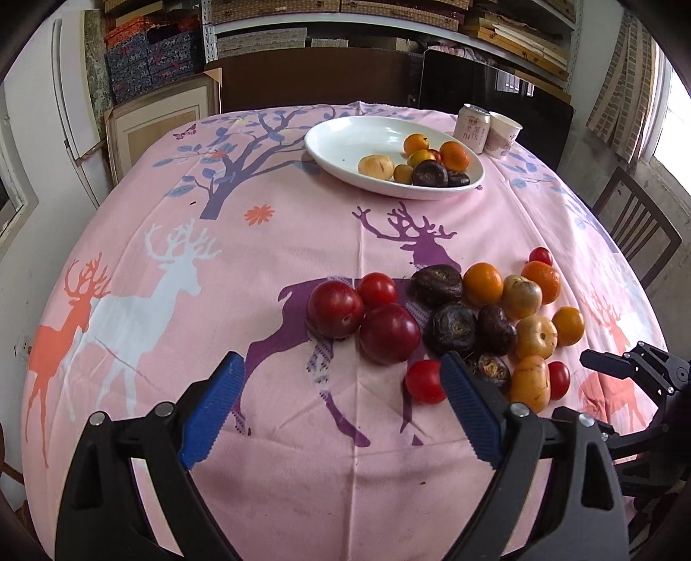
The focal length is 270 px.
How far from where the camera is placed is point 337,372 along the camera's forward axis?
6.84 inches

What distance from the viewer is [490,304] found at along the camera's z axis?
17.9 centimetres

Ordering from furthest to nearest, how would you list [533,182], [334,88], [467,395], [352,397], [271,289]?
[334,88] → [533,182] → [271,289] → [352,397] → [467,395]

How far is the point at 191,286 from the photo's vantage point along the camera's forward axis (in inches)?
8.15

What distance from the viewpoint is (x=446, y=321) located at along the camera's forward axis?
17.7cm

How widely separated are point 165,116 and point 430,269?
50.32 inches

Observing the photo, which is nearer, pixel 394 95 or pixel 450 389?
pixel 450 389

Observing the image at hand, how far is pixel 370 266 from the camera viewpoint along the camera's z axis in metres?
0.23

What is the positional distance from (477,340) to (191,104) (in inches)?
50.16

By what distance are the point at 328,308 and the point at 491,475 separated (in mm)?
164

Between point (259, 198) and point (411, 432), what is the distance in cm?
27.4

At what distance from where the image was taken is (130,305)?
7.34 inches

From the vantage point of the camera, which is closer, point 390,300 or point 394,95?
point 390,300

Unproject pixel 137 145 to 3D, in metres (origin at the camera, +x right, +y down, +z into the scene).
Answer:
(-0.960, -0.656, 0.841)

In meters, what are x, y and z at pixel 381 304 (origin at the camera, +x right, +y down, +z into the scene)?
(0.028, 0.014, 0.185)

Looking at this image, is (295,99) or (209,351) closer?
(209,351)

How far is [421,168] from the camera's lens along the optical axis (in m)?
0.27

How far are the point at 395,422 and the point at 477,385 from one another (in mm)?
89

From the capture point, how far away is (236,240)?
24.2cm

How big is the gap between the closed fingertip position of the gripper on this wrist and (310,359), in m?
0.06

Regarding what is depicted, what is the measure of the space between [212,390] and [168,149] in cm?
52.7

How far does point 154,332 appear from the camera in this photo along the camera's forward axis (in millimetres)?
176

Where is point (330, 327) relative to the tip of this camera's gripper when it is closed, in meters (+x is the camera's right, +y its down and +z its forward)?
(-0.007, -0.007, 0.040)

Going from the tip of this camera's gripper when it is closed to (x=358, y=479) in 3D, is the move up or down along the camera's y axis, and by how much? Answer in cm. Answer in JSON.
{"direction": "down", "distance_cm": 8.2}

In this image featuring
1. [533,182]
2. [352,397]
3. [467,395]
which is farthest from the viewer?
[533,182]

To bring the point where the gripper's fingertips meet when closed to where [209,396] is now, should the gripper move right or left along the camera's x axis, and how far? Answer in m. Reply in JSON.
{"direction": "left", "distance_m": 0.045}

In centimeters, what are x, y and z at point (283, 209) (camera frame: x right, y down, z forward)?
(-6.1, -7.9, 27.0)
